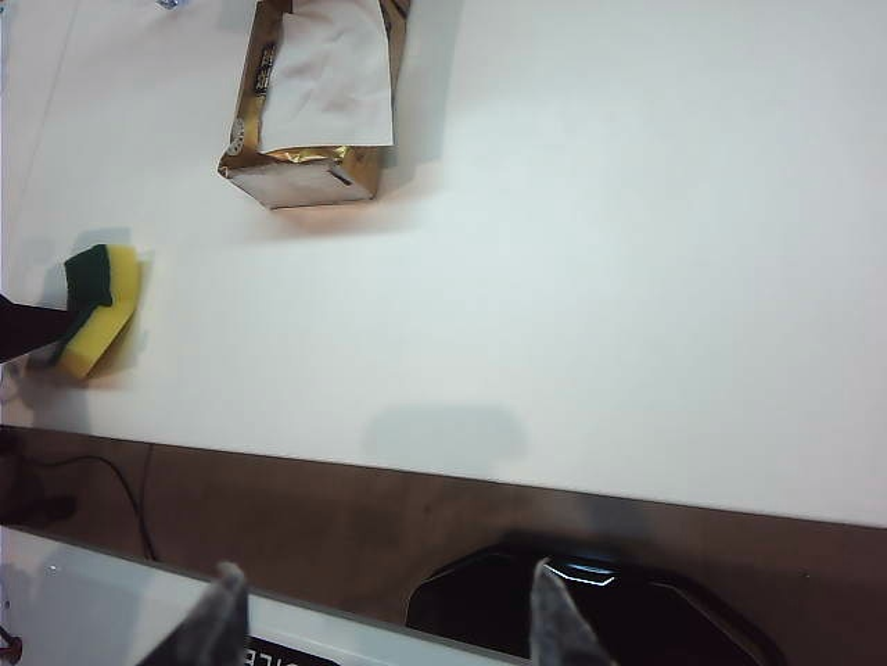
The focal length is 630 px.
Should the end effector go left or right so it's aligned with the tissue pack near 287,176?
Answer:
left
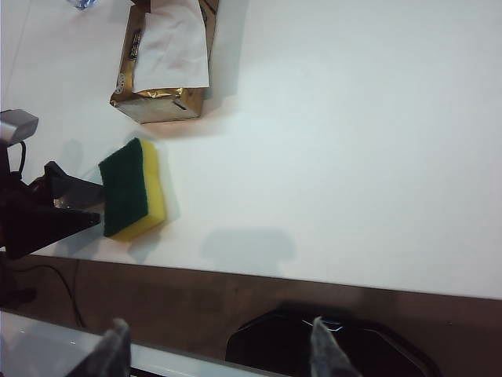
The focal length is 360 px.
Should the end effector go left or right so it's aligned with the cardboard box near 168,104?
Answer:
left
